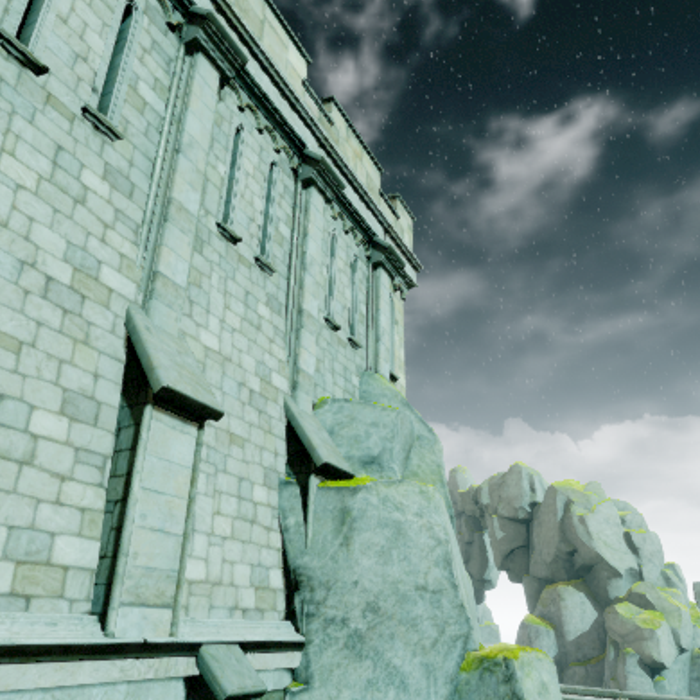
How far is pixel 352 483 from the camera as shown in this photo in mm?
8403

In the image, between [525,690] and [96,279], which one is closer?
[96,279]

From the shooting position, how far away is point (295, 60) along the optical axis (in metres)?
11.4

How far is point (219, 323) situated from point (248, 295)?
39.7 inches

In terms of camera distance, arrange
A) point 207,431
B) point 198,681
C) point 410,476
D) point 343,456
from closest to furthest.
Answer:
1. point 198,681
2. point 207,431
3. point 343,456
4. point 410,476

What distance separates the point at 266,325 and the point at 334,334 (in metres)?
2.45

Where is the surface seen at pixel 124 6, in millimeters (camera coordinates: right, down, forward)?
(-2988, -4523, 7541)

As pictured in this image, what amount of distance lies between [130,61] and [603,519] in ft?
162

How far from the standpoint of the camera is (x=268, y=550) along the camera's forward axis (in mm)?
7589

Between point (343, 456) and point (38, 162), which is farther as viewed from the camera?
point (343, 456)

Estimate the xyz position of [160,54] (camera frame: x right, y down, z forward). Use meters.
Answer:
(-2.66, -4.11, 7.99)

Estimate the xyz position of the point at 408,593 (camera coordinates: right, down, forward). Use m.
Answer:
(0.78, 3.35, 7.85)

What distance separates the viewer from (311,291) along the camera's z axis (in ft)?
33.4

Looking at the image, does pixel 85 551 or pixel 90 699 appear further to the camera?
pixel 85 551

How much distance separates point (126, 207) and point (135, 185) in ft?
1.34

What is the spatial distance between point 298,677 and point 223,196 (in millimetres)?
6771

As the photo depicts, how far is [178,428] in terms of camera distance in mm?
6001

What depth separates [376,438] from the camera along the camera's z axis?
9.76 m

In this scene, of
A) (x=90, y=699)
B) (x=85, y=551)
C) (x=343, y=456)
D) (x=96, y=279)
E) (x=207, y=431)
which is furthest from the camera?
(x=343, y=456)

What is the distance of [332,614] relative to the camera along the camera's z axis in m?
7.46

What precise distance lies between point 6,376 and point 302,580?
181 inches

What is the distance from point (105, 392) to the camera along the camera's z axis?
578 cm

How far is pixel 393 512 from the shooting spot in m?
8.20
